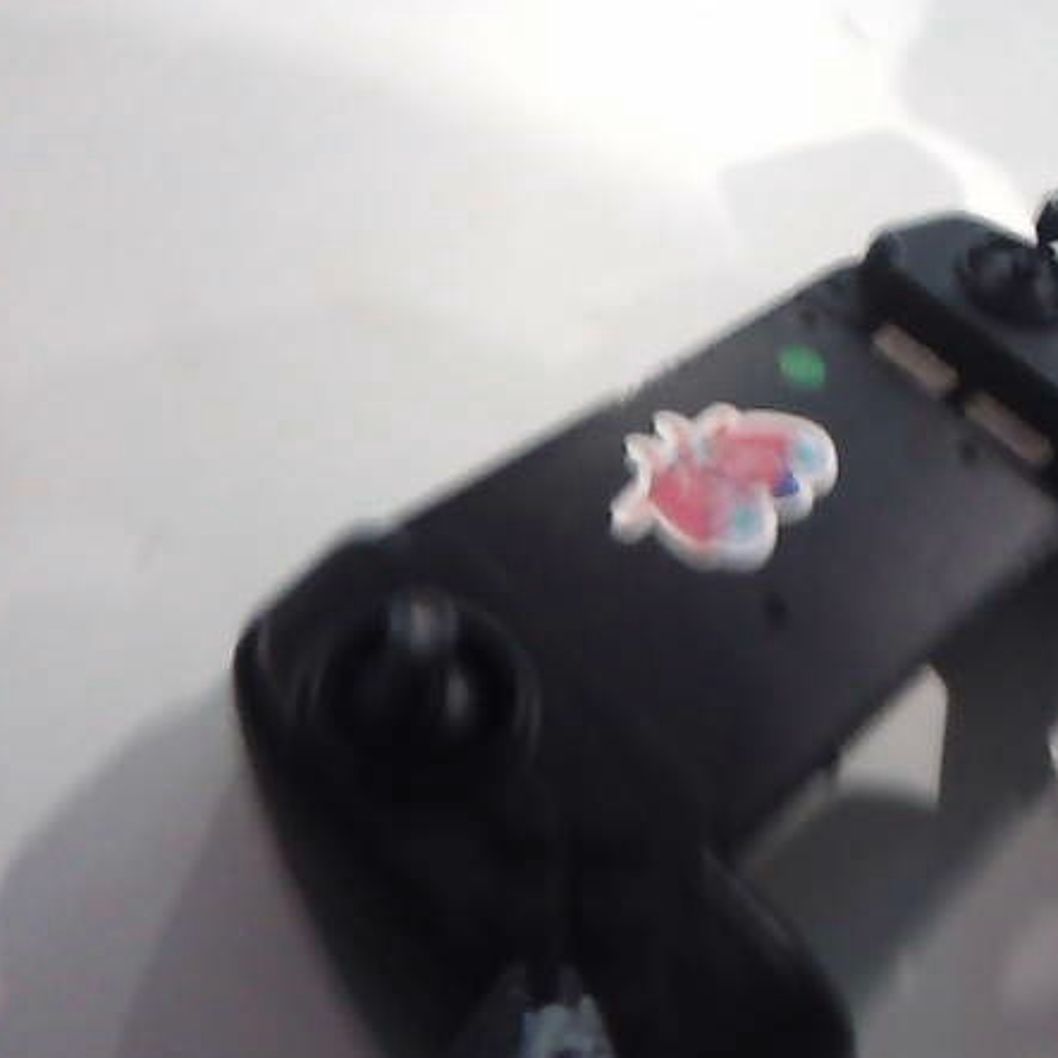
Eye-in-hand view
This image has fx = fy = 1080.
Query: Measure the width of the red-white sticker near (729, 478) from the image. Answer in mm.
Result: 37 millimeters
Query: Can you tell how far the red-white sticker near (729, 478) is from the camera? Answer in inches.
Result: 8.2 inches
